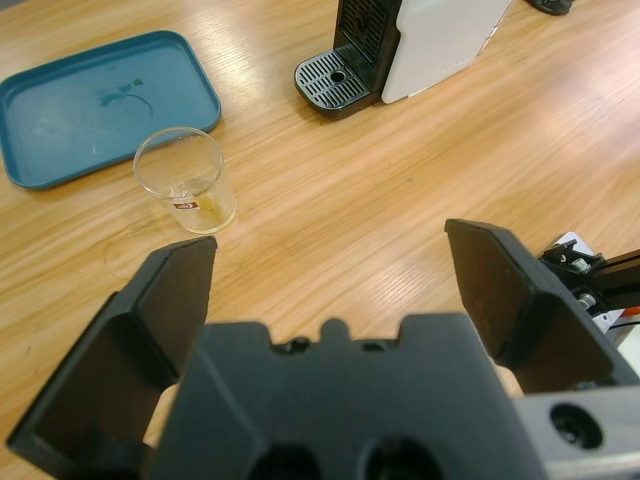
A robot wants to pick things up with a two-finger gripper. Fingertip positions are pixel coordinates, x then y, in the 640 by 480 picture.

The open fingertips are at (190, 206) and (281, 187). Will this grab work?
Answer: No

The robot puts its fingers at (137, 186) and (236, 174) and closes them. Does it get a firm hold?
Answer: Yes

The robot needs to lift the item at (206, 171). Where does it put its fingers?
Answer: [[142, 199], [232, 158]]

